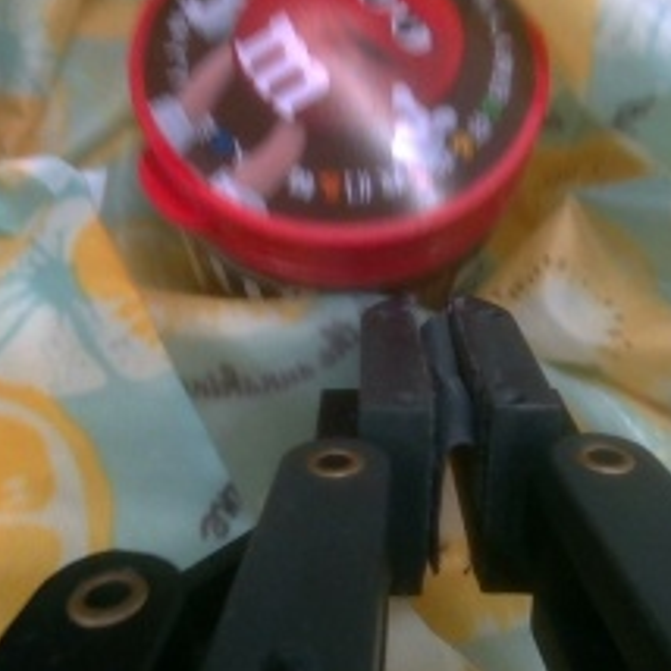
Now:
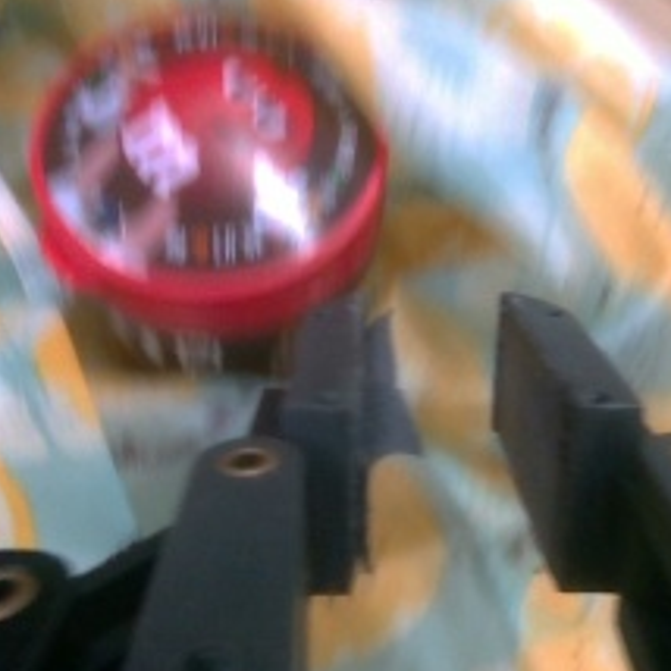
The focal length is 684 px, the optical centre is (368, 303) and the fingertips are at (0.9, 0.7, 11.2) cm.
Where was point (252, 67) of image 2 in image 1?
out of view
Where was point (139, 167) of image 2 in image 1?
[258, 85]
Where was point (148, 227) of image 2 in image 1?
[269, 155]
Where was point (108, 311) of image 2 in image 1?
[212, 247]
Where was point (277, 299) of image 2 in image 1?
[412, 250]
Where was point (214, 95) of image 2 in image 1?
[345, 0]
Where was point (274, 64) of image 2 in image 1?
out of view
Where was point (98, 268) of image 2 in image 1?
[208, 199]
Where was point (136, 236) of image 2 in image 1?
[254, 166]
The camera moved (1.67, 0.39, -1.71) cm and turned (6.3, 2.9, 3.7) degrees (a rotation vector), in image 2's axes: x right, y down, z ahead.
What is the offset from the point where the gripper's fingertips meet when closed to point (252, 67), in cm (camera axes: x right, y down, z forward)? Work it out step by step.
Match in image 1: out of view, so can't triangulate
Depth by eye ≈ 13.0 cm
Right of the camera = (x − centre x) × depth / focal length = (252 − 368) × 13.0 / 684 = -2.2 cm
Down from the camera = (y − centre y) × depth / focal length = (67 − 303) × 13.0 / 684 = -4.5 cm
Offset = (right, down, depth) − fingertips = (-2.2, -4.5, 13.0) − (0.9, 0.7, 11.2) = (-3.1, -5.2, 1.8) cm
Would the fingertips close on that exact spot? no
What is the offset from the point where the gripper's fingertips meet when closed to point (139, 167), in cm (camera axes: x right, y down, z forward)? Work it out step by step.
Match in image 1: (258, 85)
Lens distortion: small
Without the rotation = (258, 85) rotated by (-6.3, -2.9, -3.7) degrees = (214, 172)
Shift in x = 214 − 139 = 75 px
Pixels from centre = 214 − 368 = -154 px
Depth = (focal length × move right − pixels from centre × move ahead) / shift = (684 × 1.67 − (-154) × (-1.71)) / 75 = (1142.28 − 263.34) / 75 = 878.94 / 75 = 11.7 cm
Right of the camera = (x − centre x) × depth / focal length = (139 − 368) × 11.7 / 684 = -3.9 cm
Down from the camera = (y − centre y) × depth / focal length = (167 − 303) × 11.7 / 684 = -2.3 cm
Offset = (right, down, depth) − fingertips = (-3.9, -2.3, 11.7) − (0.9, 0.7, 11.2) = (-4.8, -3.0, 0.5) cm
Would the fingertips close on that exact spot? no
